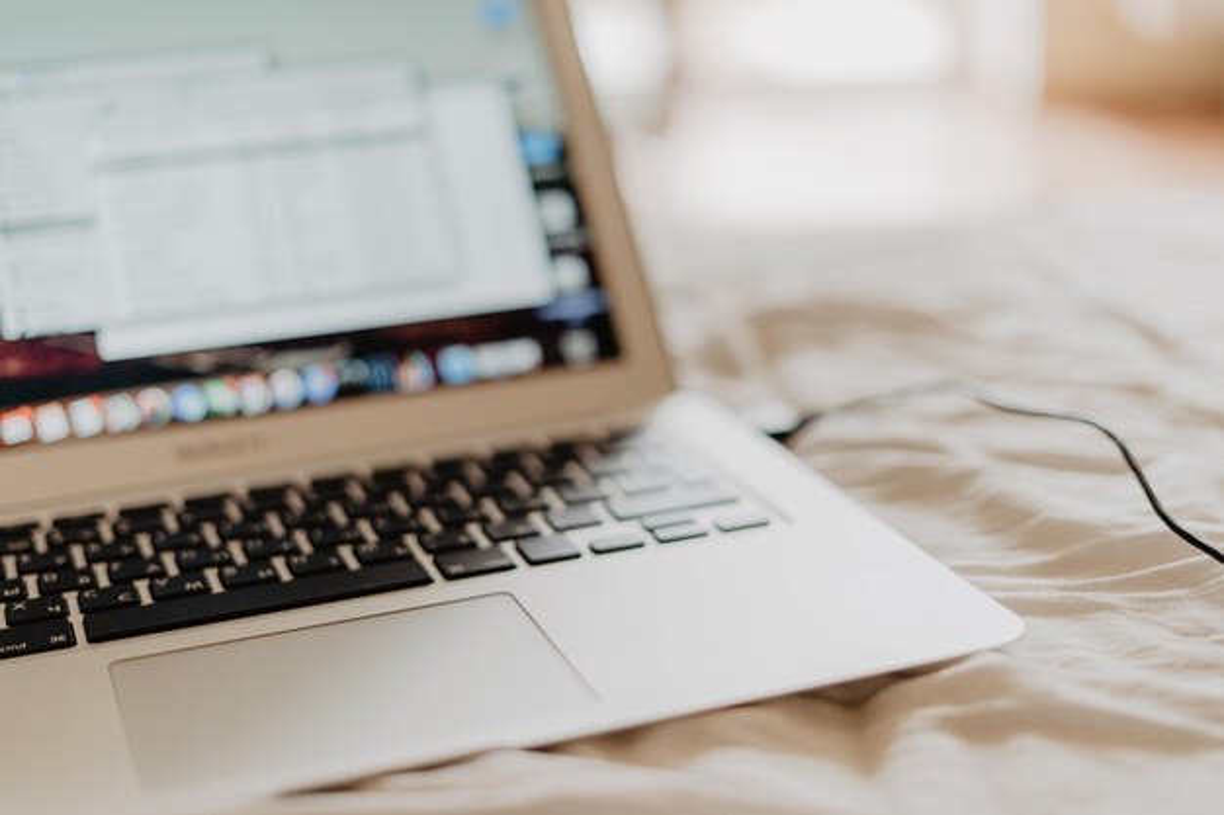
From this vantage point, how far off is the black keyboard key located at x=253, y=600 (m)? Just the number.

0.598

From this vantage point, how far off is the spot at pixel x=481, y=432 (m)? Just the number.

0.745

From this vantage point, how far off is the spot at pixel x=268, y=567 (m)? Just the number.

0.619

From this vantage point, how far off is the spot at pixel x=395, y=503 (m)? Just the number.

0.672

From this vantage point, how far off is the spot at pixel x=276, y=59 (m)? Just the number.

0.750

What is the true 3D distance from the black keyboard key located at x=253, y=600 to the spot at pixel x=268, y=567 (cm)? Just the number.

2.2

